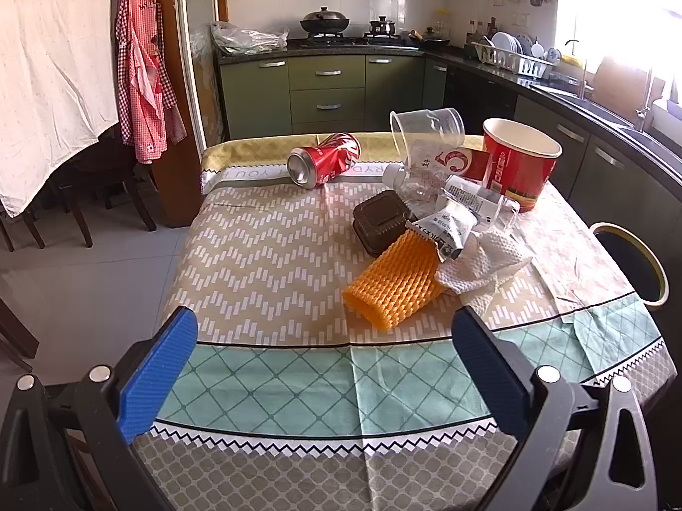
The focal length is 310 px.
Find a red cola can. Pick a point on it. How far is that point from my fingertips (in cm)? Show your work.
Where the fingertips would meet: at (323, 304), depth ≈ 13.1 cm
Red cola can: at (311, 164), depth ≈ 40.6 cm
Ahead = object depth - fingertip depth = 40.6 - 13.1 = 27.5 cm
Right of the fingertips ≈ -1.7 cm
Down from the fingertips ≈ -11.5 cm
Distance = √(ahead² + right² + down²) = √(27.5² + (-1.7)² + (-11.5)²) = 29.9 cm
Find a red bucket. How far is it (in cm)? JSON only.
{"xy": [524, 155], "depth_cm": 32.7}
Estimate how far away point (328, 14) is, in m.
1.555
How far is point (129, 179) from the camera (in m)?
1.294
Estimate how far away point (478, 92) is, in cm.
120.6
